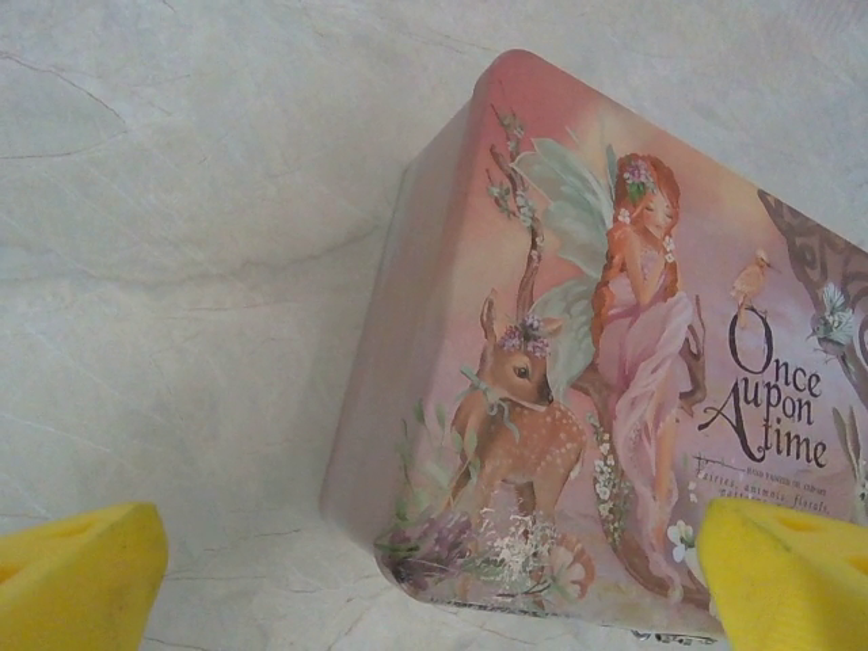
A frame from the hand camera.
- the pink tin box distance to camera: 17.3 cm
